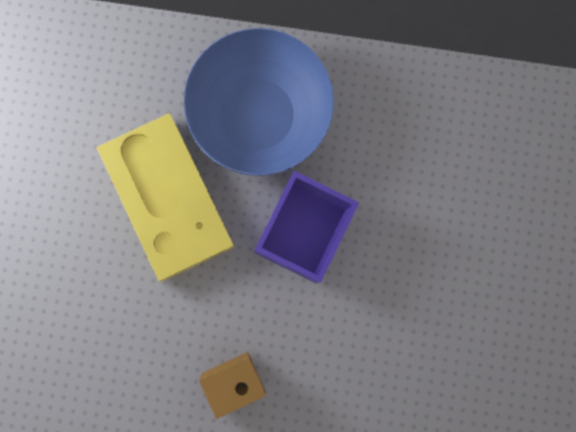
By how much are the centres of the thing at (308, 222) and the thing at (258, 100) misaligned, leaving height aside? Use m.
0.19 metres
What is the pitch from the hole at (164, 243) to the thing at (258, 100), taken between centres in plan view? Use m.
0.24 metres
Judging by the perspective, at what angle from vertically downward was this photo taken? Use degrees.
9 degrees
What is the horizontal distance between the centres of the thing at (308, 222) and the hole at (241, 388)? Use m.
0.24 metres
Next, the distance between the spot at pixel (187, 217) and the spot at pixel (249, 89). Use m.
0.23 metres
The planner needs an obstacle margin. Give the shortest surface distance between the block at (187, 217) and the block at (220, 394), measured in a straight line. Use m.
0.15 metres
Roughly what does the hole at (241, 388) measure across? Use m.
0.02 metres
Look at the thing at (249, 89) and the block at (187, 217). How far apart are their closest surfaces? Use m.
0.02 metres
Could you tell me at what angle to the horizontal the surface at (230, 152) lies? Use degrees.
31 degrees
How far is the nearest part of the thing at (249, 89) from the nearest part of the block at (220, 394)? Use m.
0.26 metres
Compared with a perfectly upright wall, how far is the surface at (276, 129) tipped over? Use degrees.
90 degrees
